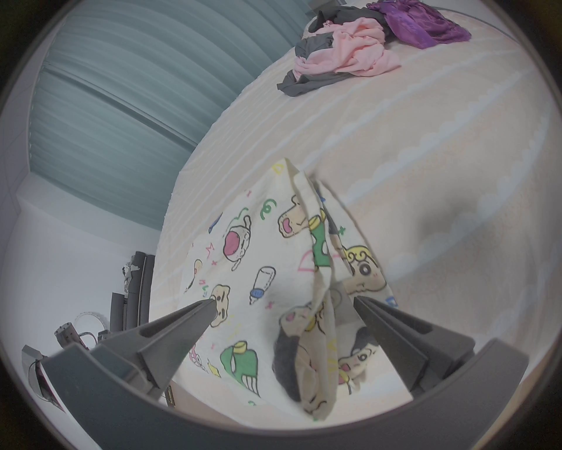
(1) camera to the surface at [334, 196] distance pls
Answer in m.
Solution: Estimated at 0.14 m.
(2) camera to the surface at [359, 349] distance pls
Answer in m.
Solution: Estimated at 0.08 m.
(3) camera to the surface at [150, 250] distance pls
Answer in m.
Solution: Estimated at 1.80 m.
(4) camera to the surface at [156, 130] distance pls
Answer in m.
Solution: Estimated at 1.01 m.
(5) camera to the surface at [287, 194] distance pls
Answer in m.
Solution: Estimated at 0.14 m.
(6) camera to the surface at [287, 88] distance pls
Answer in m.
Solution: Estimated at 0.27 m.
